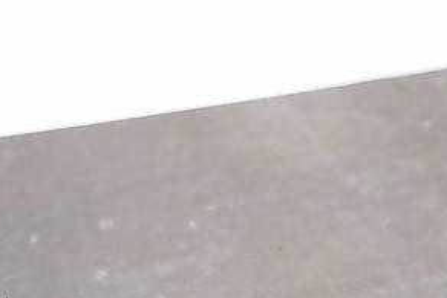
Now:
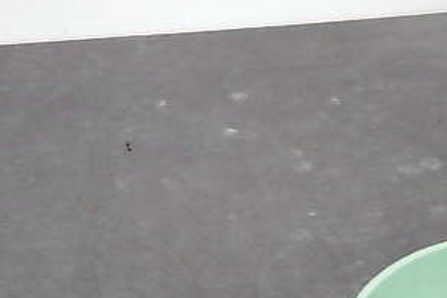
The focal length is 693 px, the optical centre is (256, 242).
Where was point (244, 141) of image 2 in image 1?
[113, 287]
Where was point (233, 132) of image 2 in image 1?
[103, 275]
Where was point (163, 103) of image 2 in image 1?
[35, 238]
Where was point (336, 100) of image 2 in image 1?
[192, 224]
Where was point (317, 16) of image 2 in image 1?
[171, 105]
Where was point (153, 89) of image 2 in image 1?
[24, 218]
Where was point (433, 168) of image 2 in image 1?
out of view
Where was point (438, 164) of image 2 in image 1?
out of view
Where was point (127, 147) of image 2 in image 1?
out of view
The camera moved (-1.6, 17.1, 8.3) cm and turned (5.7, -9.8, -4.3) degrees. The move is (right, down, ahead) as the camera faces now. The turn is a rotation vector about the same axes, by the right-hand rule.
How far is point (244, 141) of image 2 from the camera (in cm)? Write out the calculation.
In image 1: (113, 287)
Lens distortion: small
Without the rotation = (113, 287) rotated by (-5.7, 9.8, 4.3) degrees = (227, 349)
Parallax in y = 349 − 141 = 208 px
Pixels from centre = 349 − 242 = 107 px
Depth = (focal length × move down − pixels from centre × move ahead) / parallax = (693 × 17.1 − 107 × 8.3) / 208 = (11850.3 − 888.1) / 208 = 10962.2 / 208 = 52.7 cm
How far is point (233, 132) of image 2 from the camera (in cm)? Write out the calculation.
In image 1: (103, 275)
Lens distortion: small
Without the rotation = (103, 275) rotated by (-5.7, 9.8, 4.3) degrees = (219, 336)
Parallax in y = 336 − 132 = 204 px
Pixels from centre = 336 − 242 = 94 px
Depth = (focal length × move down − pixels from centre × move ahead) / parallax = (693 × 17.1 − 94 × 8.3) / 204 = (11850.3 − 780.2) / 204 = 11070.1 / 204 = 54.3 cm
